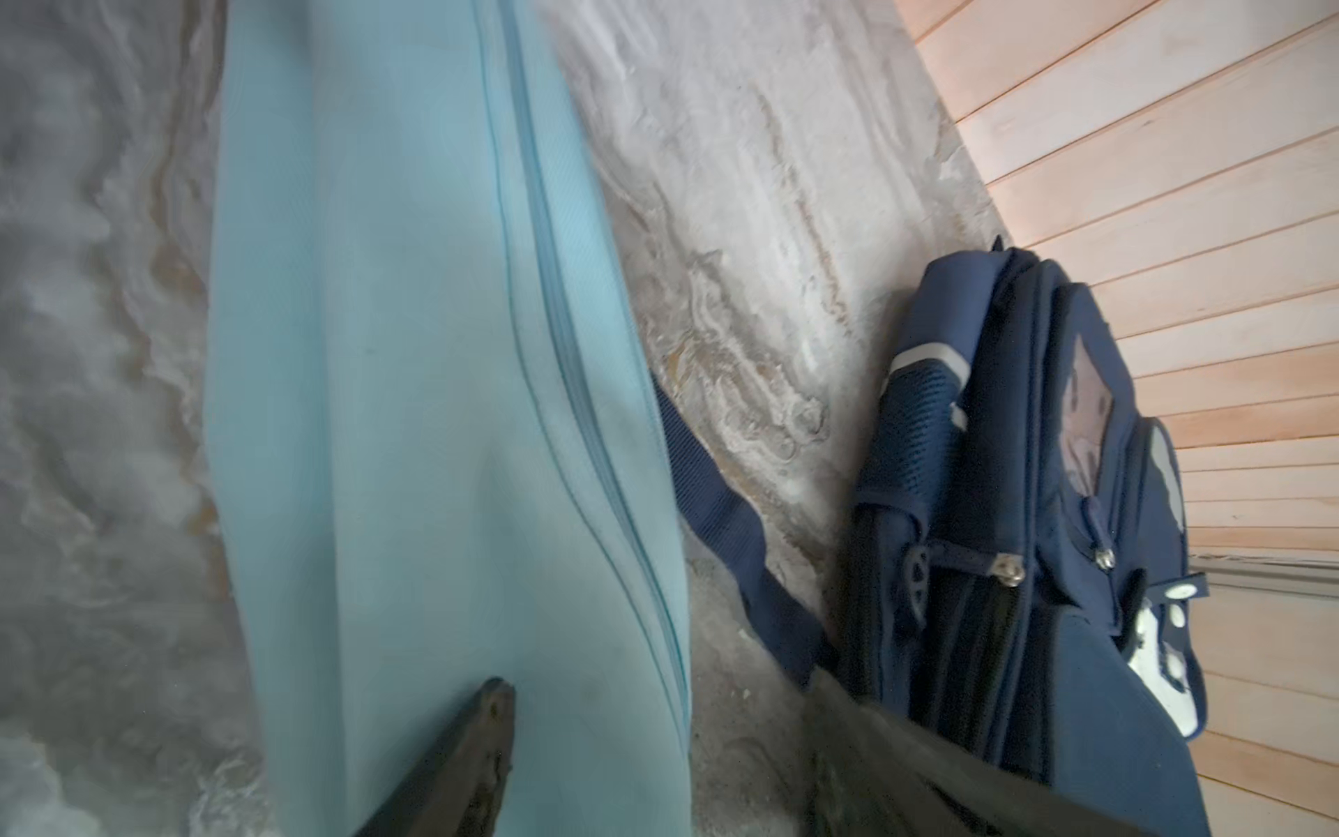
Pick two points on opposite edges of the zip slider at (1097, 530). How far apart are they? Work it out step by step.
Actual size ≈ 4.2 cm
Endpoints: (1090, 496), (1107, 570)
Apparent size = √((1107 - 1090)² + (570 - 496)²) = 76 px
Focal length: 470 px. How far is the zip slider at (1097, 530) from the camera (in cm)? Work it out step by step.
Distance from the camera = focal length × actual size / apparent size = 470 × 4.2 / 76 = 26.0 cm
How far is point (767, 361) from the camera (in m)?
0.215
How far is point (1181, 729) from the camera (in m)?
0.296
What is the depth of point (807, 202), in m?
0.243
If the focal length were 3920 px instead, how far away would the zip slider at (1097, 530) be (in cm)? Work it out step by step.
Distance from the camera = focal length × actual size / apparent size = 3920 × 4.2 / 76 = 216.6 cm
